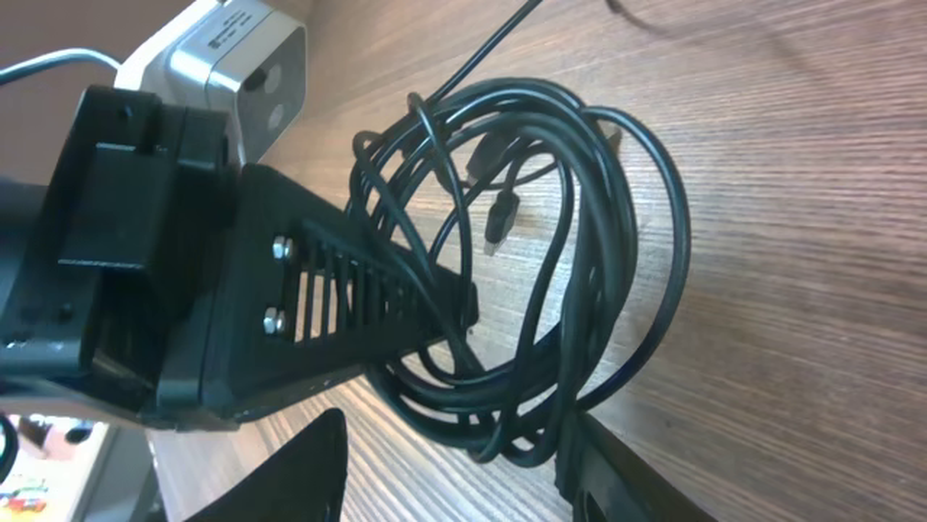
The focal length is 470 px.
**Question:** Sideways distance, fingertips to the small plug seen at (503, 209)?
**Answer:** Probably 0.025 meters right.

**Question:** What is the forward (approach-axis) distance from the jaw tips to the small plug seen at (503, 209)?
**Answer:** Looks like 0.195 meters.

